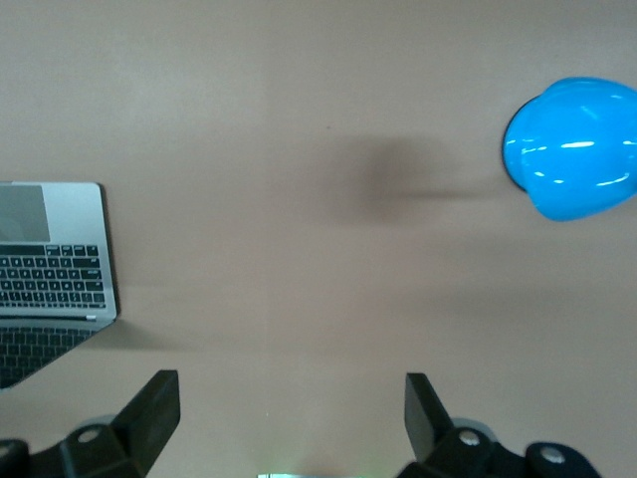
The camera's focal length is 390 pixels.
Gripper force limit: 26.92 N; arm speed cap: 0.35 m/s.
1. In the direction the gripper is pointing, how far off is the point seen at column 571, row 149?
Approximately 5.4 inches.
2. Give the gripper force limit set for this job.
26.92 N
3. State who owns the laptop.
Can't tell from the photo.
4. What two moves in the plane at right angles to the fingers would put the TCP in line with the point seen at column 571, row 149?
Right 8.0 inches, up 4.5 inches.
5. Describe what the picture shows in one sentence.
A silver laptop with black keys and a glossy blue rounded object sit on either side of a plain, light greyish-beige surface, with two dark gripper fingers at the bottom.
